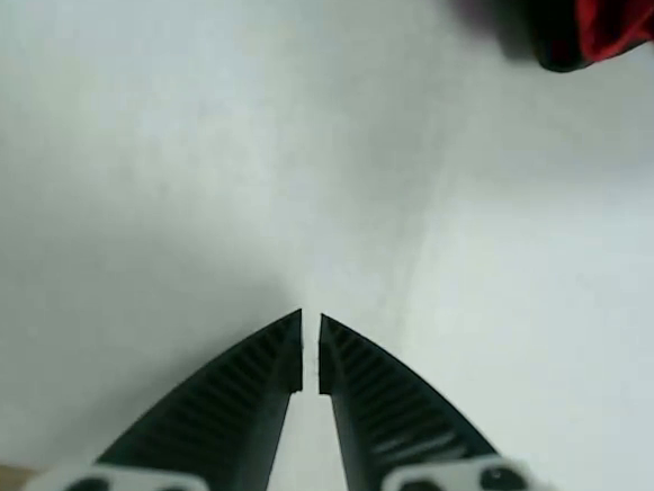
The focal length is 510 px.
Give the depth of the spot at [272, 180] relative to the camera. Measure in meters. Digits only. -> 0.130
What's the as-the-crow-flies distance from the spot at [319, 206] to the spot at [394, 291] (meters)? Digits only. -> 0.031
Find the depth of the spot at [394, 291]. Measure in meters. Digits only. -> 0.138
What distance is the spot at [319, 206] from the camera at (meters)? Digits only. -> 0.133
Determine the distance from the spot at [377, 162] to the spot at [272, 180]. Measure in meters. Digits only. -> 0.029
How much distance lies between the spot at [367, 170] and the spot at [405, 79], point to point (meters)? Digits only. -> 0.028
